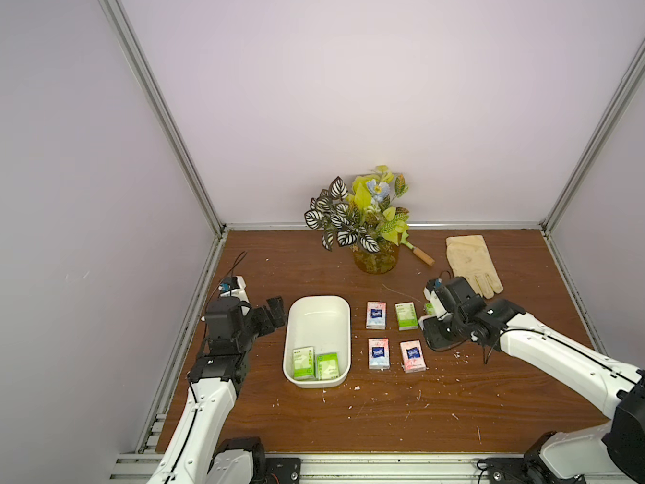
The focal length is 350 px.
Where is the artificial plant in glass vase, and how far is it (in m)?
(365, 216), 0.945 m
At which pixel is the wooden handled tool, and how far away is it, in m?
(424, 257), 1.128 m
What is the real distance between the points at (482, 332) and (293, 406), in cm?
51.5
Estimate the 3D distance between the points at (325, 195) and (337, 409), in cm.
54.7
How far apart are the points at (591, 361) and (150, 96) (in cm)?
109.2
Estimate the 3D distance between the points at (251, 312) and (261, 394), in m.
0.261
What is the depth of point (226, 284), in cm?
71.7
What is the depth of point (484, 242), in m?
1.176
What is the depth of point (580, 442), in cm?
54.6
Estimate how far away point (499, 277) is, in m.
1.083
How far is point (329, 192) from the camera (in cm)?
94.3
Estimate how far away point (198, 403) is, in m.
0.518
